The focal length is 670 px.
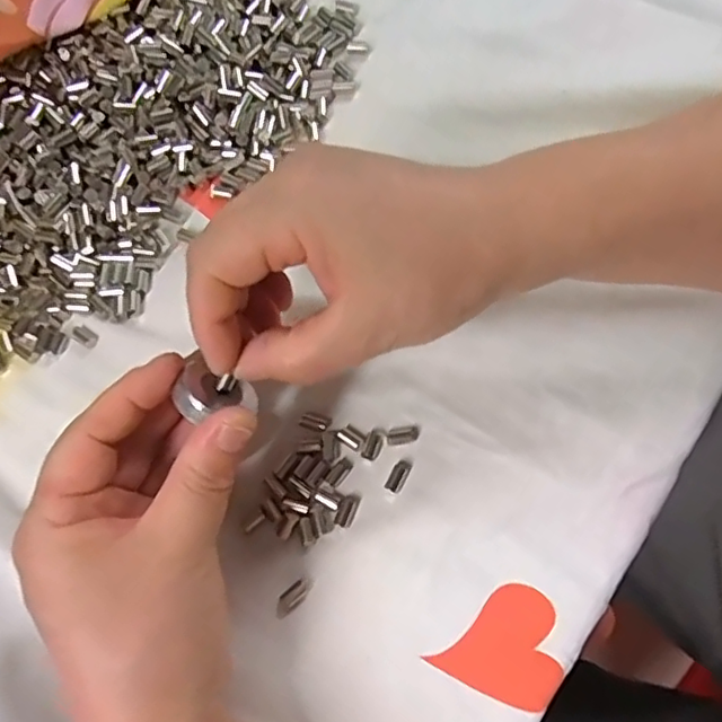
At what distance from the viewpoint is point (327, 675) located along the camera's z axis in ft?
0.822

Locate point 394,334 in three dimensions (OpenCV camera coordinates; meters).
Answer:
(0.011, -0.008, 0.210)

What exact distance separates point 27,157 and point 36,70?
0.047 meters

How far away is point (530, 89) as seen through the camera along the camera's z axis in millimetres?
304

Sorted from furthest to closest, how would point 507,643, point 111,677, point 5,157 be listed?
point 5,157, point 507,643, point 111,677

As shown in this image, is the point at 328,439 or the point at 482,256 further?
the point at 328,439

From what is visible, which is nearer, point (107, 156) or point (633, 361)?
point (633, 361)

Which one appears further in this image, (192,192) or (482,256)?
(192,192)

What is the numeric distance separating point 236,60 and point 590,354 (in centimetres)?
21.2

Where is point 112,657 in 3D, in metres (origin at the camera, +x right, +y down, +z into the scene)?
(-0.074, 0.088, 0.197)

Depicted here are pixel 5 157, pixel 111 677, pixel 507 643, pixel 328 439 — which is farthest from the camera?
pixel 5 157

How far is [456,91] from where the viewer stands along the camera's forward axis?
314 millimetres

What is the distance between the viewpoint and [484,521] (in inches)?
10.15

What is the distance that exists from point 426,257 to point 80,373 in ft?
0.571

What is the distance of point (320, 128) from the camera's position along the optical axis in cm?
31.6

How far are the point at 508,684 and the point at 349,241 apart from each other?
17.1 cm

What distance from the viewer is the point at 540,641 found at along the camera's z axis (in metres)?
0.247

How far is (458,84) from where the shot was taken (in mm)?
314

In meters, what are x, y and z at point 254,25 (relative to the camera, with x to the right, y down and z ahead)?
(-0.052, -0.165, 0.326)

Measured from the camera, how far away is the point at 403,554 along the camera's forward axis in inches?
10.16

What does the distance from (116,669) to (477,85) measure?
279 mm

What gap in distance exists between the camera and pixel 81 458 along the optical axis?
0.212 metres

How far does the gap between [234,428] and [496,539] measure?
113mm
